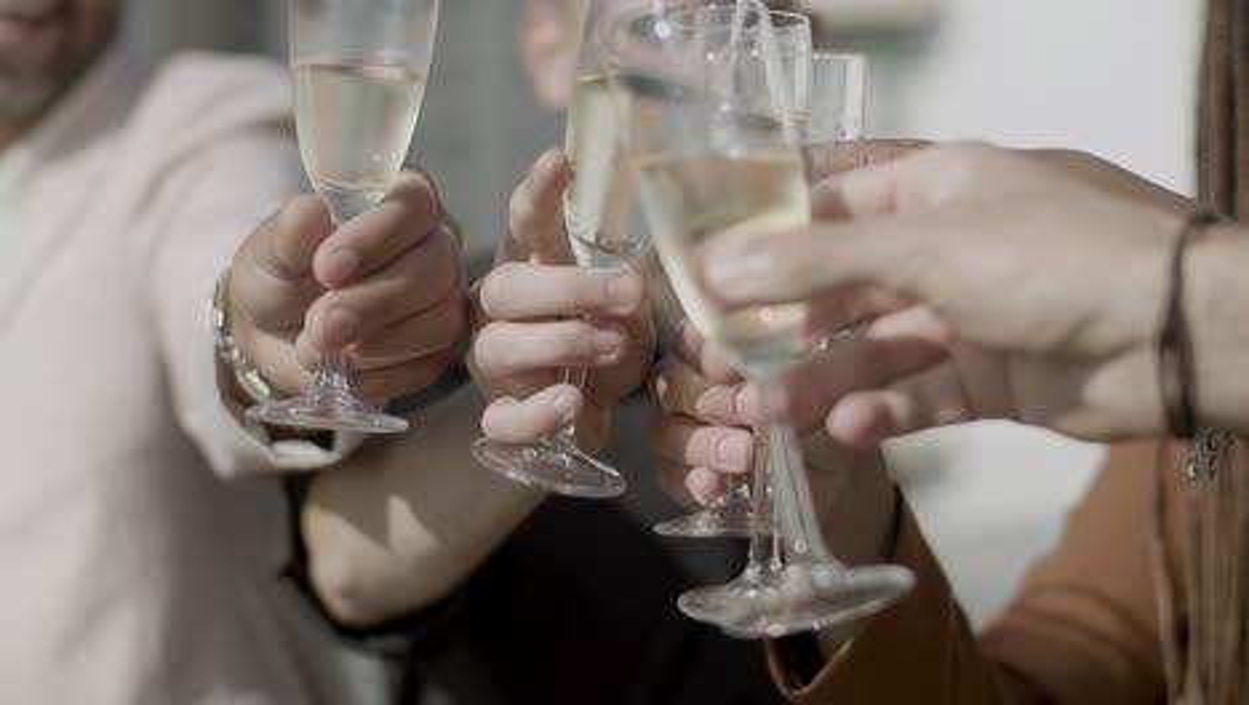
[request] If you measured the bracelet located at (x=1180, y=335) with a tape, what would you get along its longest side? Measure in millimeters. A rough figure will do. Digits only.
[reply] 60
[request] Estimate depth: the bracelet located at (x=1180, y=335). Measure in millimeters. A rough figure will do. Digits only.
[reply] 681
